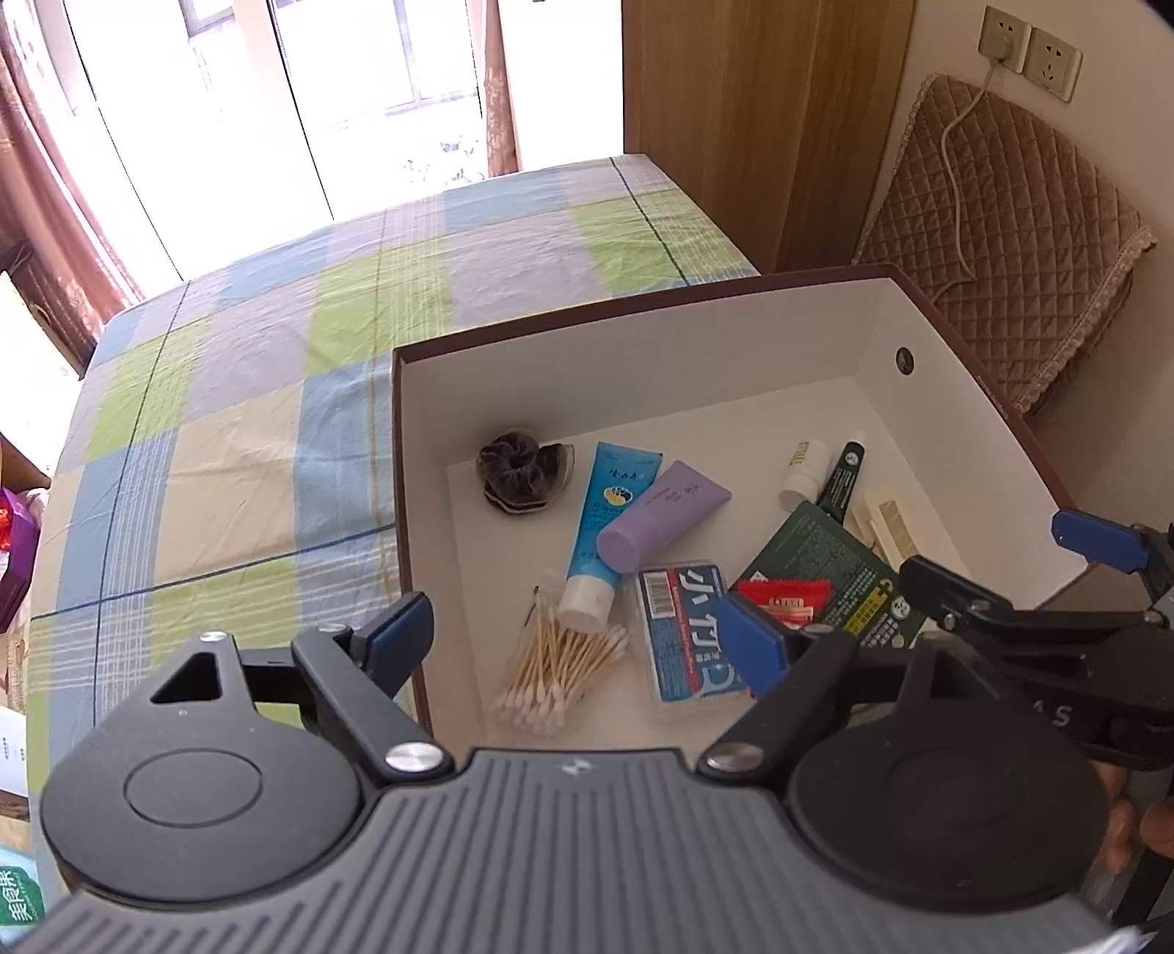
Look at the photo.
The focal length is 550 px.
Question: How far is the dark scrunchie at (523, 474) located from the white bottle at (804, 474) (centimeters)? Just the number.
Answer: 18.4

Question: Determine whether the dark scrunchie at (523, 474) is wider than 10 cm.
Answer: No.

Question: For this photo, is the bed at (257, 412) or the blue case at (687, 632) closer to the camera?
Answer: blue case

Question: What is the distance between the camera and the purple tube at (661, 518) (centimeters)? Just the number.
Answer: 30.8

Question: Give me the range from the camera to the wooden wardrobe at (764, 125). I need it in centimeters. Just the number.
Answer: 66.5

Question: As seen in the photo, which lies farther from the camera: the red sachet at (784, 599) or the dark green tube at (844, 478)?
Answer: dark green tube

